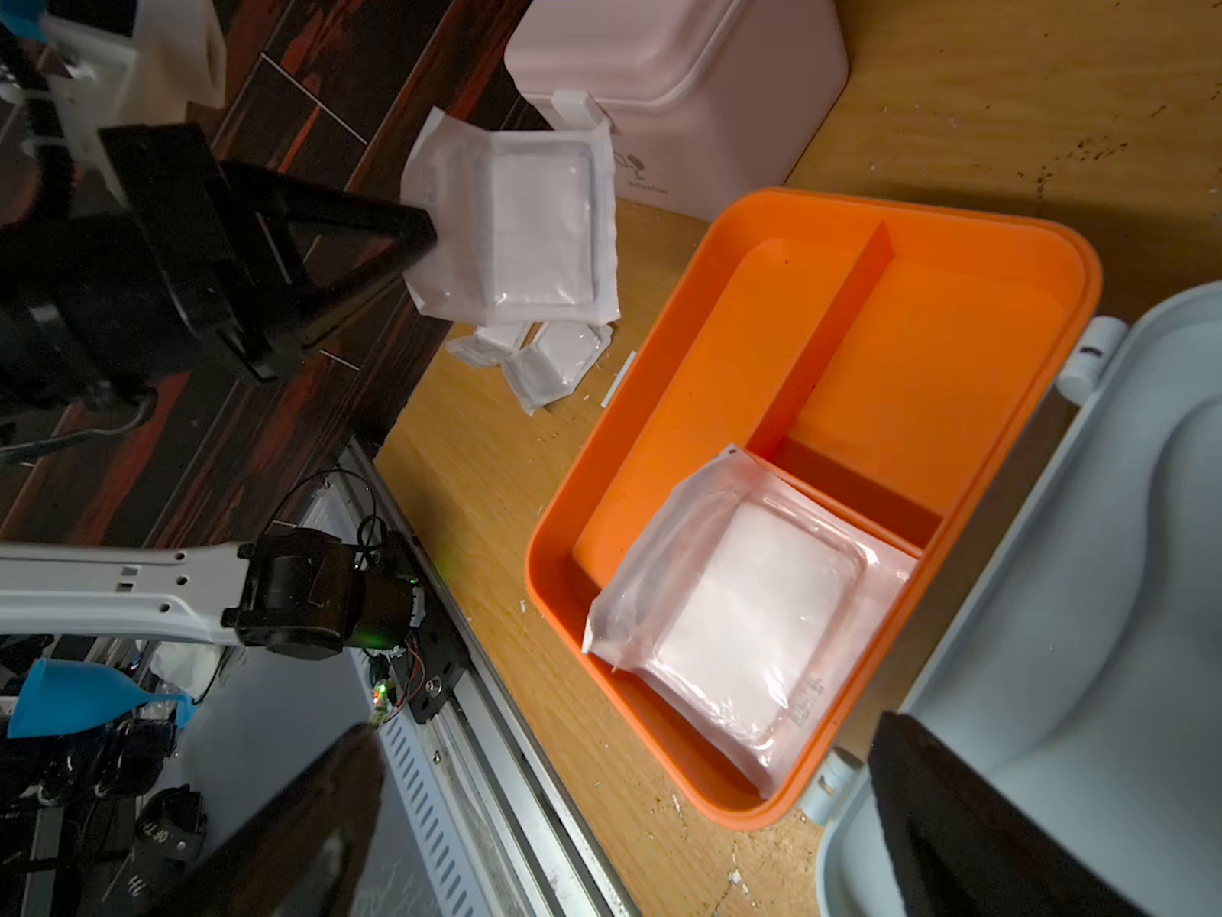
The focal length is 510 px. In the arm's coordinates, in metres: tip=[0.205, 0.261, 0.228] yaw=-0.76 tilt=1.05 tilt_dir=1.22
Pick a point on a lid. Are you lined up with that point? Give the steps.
Lid: pixel (1132, 682)
Going straight down, the gripper lands at: (806, 738)
Offset right in the image ≈ 0.092 m
Offset up in the image ≈ 0.014 m
Image right, in the arm's axes = (cos(yaw), sin(yaw)) = (cos(-0.76), sin(-0.76)) = (0.725, -0.689)
Image up, in the arm's axes = (-sin(yaw), cos(yaw)) = (0.689, 0.725)
Move = offset right * image right + offset up * image up = 0.092 * (0.725, -0.689) + 0.014 * (0.689, 0.725) = (0.076, -0.053) m
Goal = tip + move = (0.205, 0.261) + (0.076, -0.053) = (0.281, 0.208) m
Length of the move = sqrt(0.076^2 + (-0.053)^2) = 0.093 m
Lined up (within 0.02 m)? 0.093 >= 0.02, so no
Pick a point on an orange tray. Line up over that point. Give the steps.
Orange tray: pixel (862, 338)
Going straight down, the gripper lands at: (806, 738)
Offset right in the image ≈ 0.045 m
Offset up in the image ≈ 0.142 m
Image right, in the arm's axes = (cos(yaw), sin(yaw)) = (cos(-0.76), sin(-0.76)) = (0.725, -0.689)
Image up, in the arm's axes = (-sin(yaw), cos(yaw)) = (0.689, 0.725)
Move = offset right * image right + offset up * image up = 0.045 * (0.725, -0.689) + 0.142 * (0.689, 0.725) = (0.130, 0.072) m
Goal = tip + move = (0.205, 0.261) + (0.130, 0.072) = (0.335, 0.333) m
Length of the move = sqrt(0.130^2 + 0.072^2) = 0.149 m
Lined up already (within 0.02 m)? 0.149 >= 0.02, so no
